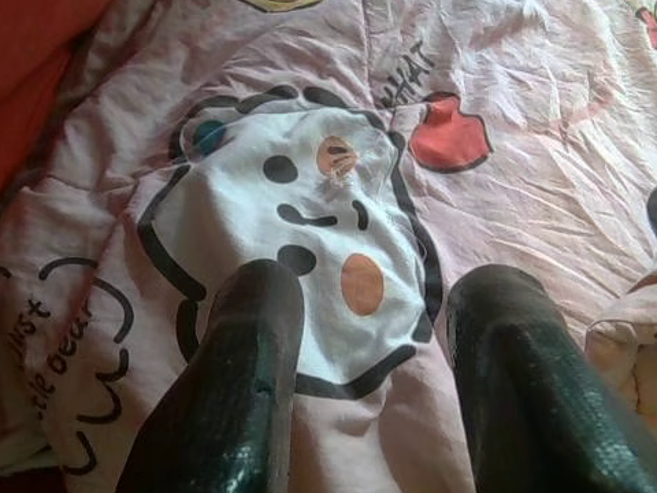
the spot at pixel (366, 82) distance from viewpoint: 14.8 inches.
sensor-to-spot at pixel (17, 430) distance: 14.3 inches.
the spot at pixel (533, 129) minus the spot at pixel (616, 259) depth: 2.1 inches.
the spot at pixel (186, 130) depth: 13.6 inches.
